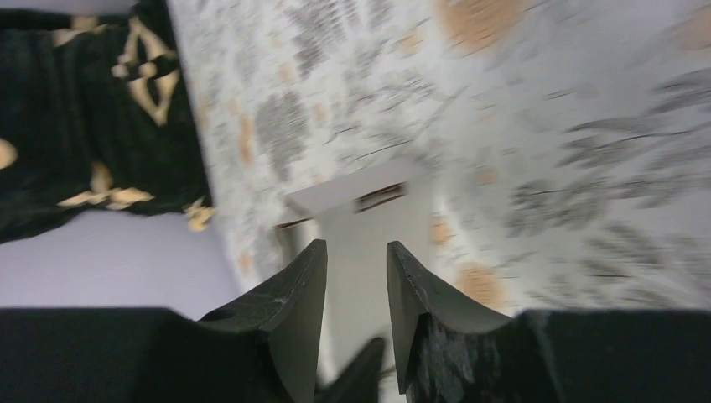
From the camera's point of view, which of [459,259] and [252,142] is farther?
[252,142]

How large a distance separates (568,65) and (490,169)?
52 millimetres

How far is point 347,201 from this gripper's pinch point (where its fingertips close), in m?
0.024

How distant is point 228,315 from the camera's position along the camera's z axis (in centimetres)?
7.3

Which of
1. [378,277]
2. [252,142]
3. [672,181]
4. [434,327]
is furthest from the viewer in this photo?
[252,142]

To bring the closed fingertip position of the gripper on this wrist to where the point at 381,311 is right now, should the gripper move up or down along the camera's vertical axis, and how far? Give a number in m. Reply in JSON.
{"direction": "down", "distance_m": 0.040}

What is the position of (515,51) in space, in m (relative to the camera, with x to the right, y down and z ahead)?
(0.060, -0.059, 0.139)

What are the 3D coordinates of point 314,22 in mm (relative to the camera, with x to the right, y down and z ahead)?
(-30, -124, 244)

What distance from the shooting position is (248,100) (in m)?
0.390

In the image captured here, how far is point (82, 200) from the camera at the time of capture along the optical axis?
0.623m

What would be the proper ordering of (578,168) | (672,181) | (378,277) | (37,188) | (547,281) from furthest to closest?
(37,188)
(378,277)
(547,281)
(578,168)
(672,181)

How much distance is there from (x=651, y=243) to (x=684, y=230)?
0.034 ft

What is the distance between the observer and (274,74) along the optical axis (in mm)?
318

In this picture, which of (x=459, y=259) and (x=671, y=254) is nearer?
(x=671, y=254)

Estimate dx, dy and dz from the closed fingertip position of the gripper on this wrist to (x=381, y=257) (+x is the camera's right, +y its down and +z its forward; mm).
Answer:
(12, 8, 36)

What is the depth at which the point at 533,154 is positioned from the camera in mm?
146

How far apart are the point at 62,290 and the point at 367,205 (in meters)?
0.769

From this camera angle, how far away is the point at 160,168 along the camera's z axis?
62.2 cm

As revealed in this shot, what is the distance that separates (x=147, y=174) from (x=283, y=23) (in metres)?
0.466

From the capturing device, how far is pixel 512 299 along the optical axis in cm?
17.7

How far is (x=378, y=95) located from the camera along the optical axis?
0.212 metres

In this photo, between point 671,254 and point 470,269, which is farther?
point 470,269

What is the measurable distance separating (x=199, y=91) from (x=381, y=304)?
1.600 feet

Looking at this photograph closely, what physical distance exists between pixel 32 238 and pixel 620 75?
900 millimetres

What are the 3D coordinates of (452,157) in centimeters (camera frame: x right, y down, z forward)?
(4.7, -2.4, 18.1)

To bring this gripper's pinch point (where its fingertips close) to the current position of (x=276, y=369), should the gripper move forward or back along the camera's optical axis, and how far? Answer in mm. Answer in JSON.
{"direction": "back", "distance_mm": 84}

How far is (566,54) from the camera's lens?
125 millimetres
